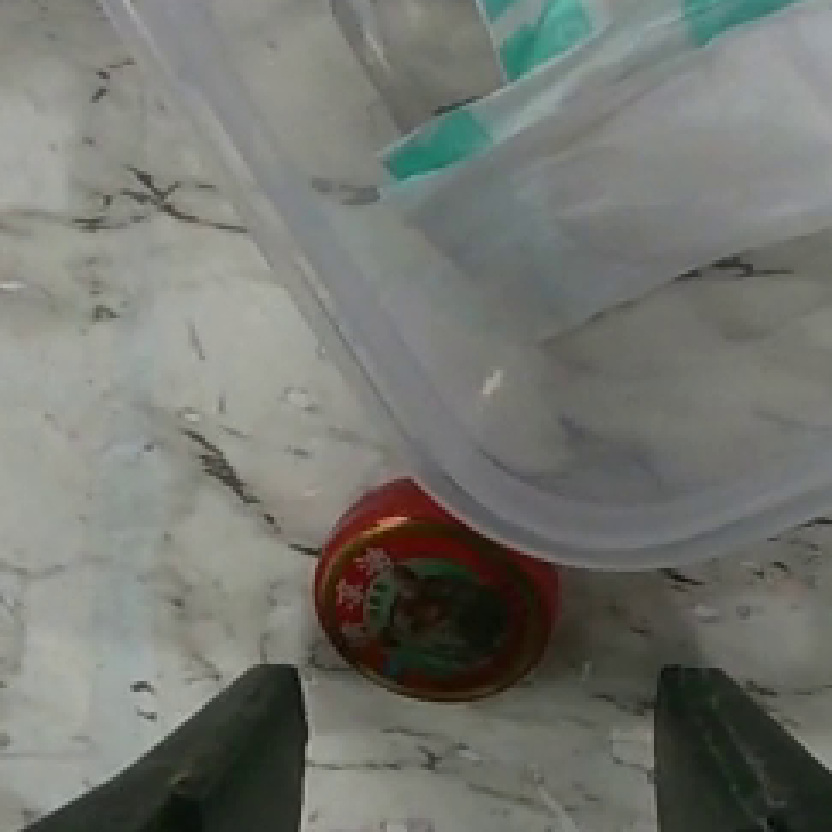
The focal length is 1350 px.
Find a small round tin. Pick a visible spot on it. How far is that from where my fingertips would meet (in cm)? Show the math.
Where the fingertips would meet: at (478, 688), depth ≈ 14.9 cm
Small round tin: at (446, 618), depth ≈ 14.3 cm
Ahead = object depth - fingertip depth = 14.3 - 14.9 = -0.6 cm
Right of the fingertips ≈ -0.3 cm
Down from the fingertips ≈ -0.8 cm
Distance = √(ahead² + right² + down²) = √((-0.6)² + (-0.3)² + (-0.8)²) = 1.0 cm
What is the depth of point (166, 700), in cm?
16.4
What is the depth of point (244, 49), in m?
0.120
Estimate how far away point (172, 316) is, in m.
0.136
